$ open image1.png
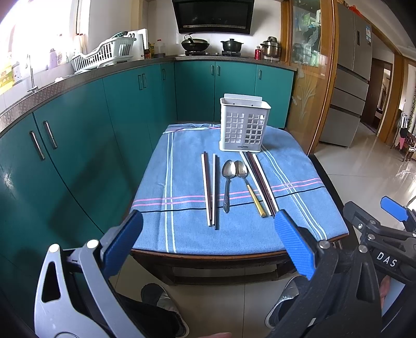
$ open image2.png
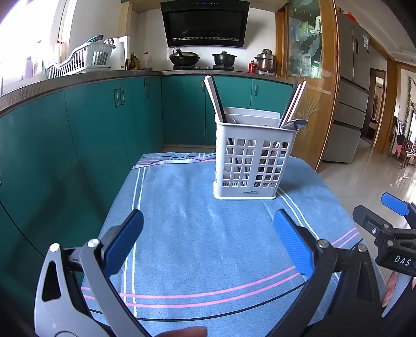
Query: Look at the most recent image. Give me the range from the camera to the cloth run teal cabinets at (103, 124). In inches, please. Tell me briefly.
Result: That's 23.8 in.
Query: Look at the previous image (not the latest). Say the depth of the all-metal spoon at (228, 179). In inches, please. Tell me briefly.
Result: Approximately 16.4 in.
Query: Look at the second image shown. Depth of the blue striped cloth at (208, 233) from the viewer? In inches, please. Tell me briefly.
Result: The camera is 9.6 in from the blue striped cloth at (208, 233).
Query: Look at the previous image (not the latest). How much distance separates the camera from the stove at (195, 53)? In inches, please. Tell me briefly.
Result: The camera is 56.8 in from the stove at (195, 53).
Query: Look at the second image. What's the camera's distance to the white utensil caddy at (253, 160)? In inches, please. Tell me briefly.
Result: Looks like 10.5 in.
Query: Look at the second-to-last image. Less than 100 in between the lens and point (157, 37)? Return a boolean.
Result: true
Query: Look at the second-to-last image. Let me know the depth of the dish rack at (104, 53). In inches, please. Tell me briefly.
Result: I'd say 23.3 in.
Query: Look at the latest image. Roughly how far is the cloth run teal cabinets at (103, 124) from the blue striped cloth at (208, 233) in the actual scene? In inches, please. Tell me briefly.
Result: The distance is about 26.4 in.
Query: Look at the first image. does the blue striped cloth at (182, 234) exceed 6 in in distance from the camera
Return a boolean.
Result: true
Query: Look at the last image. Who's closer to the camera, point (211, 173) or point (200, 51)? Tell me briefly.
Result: Point (211, 173), it seems.
